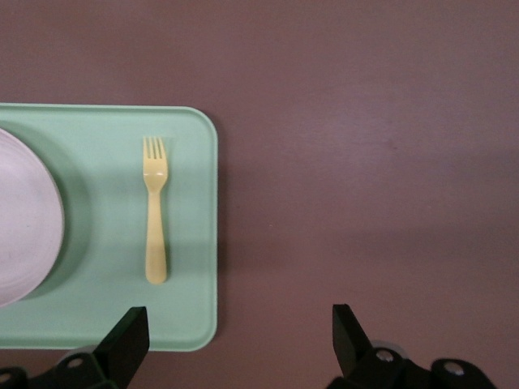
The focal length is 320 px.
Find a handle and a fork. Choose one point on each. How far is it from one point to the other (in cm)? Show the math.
Handle: pixel (156, 251), depth ≈ 33.9 cm
Fork: pixel (154, 153), depth ≈ 32.9 cm
Offset in the image plane ≈ 10.5 cm
Depth offset = 33.9 - 32.9 = 1.0 cm
Distance = √(offset in the image plane² + depth offset²) = √(10.5² + 1.0²) = 10.5 cm
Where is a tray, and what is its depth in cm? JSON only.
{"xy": [89, 145], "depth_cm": 32.8}
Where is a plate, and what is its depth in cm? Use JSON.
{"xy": [31, 210], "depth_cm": 32.9}
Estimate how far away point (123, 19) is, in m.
0.317
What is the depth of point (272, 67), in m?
0.323
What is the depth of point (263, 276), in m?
0.349
